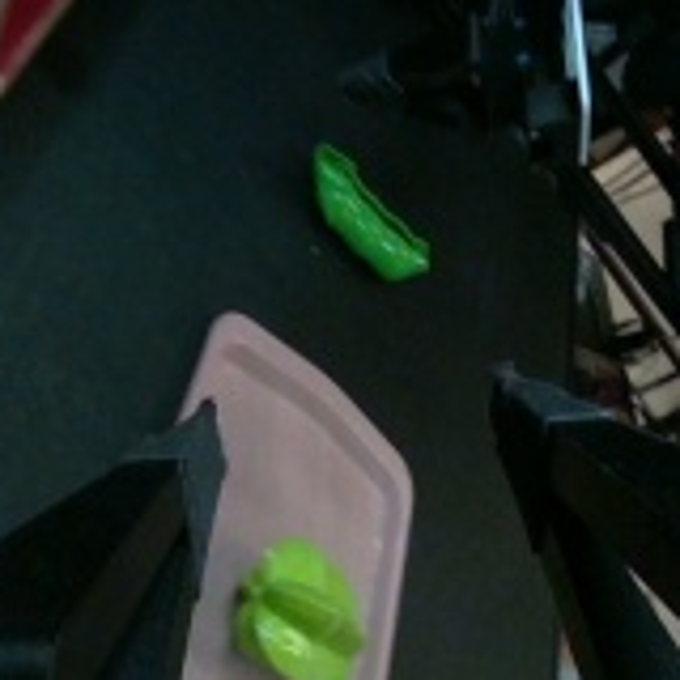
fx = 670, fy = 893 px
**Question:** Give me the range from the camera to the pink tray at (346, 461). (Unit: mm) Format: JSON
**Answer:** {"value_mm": 393}

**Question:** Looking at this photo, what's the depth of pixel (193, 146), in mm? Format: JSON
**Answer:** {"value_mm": 379}

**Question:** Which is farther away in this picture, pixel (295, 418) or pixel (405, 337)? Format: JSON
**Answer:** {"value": "pixel (405, 337)"}

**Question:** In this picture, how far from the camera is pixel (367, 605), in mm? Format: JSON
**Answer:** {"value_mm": 378}

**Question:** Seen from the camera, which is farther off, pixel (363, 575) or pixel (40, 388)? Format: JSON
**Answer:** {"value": "pixel (363, 575)"}

